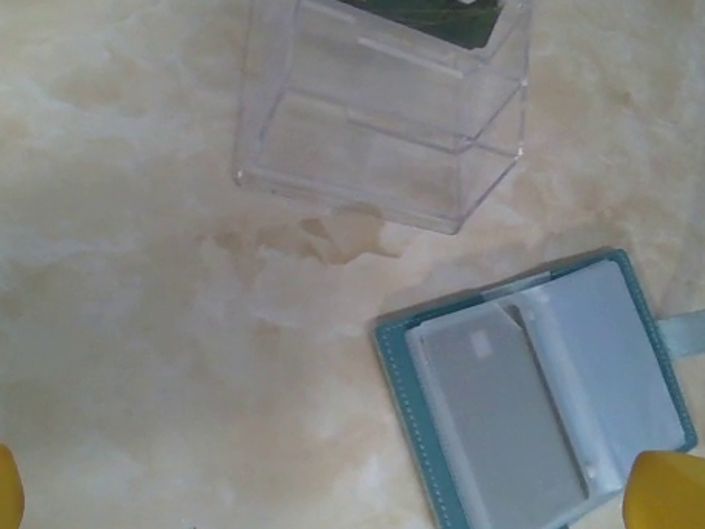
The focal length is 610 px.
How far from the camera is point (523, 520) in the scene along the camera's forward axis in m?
0.24

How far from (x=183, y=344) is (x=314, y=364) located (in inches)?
1.98

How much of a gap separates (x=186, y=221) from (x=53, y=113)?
61 millimetres

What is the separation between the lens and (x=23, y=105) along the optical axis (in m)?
0.21

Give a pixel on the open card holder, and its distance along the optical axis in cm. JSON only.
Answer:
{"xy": [535, 415], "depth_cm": 25.9}

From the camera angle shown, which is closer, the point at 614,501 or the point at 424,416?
the point at 424,416

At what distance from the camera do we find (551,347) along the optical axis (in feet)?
0.90

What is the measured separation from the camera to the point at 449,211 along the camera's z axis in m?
0.28

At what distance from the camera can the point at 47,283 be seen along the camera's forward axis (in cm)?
19.4

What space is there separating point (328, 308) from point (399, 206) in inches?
2.37

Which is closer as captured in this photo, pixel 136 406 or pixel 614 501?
pixel 136 406

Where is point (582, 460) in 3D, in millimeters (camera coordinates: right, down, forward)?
(97, 83, 264)

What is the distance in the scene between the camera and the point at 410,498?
234 millimetres

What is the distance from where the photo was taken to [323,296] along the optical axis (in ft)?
0.79

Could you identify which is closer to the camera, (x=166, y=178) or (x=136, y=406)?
(x=136, y=406)

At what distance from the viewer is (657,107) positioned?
38.5 cm

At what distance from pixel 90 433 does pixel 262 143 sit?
12.7 cm

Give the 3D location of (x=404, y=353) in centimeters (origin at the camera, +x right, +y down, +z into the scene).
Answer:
(2.0, 3.5, 24.3)
